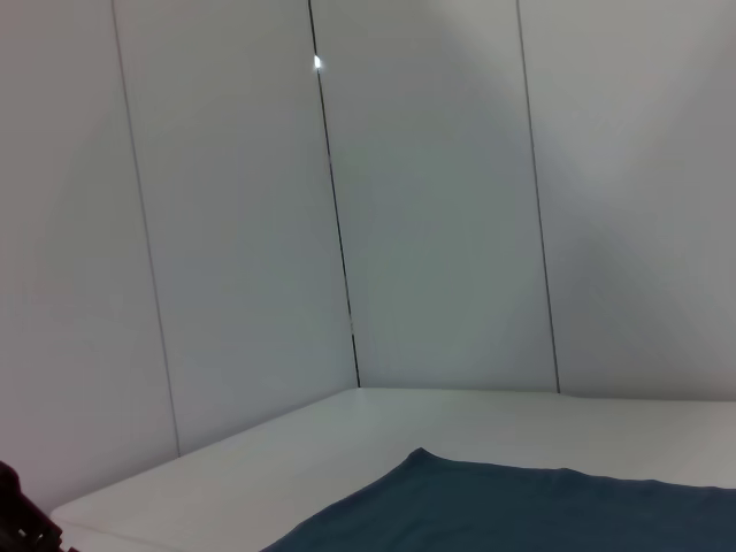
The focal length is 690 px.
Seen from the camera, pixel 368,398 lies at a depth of 114.3 cm.
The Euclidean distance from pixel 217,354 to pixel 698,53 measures 74.8 cm.
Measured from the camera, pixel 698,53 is 85.1 cm away.
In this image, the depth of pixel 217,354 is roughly 101.6 cm.
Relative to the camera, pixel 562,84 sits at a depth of 95.8 cm.
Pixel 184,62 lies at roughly 100.4 cm from the camera.
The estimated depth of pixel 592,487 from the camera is 65.8 cm.
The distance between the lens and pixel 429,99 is 108.7 cm.
